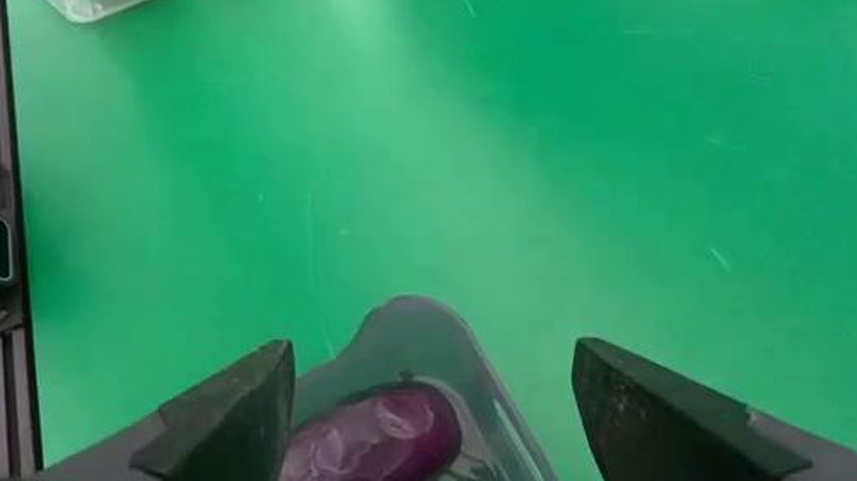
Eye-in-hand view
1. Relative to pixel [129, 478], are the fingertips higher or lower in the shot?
higher
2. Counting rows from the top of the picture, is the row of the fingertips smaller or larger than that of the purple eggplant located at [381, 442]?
smaller
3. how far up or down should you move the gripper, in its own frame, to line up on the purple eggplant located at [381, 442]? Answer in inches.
down by 3.6 inches
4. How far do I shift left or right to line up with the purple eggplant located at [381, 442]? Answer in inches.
left by 0.6 inches
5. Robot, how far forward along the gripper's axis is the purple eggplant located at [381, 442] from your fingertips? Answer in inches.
3.6 inches
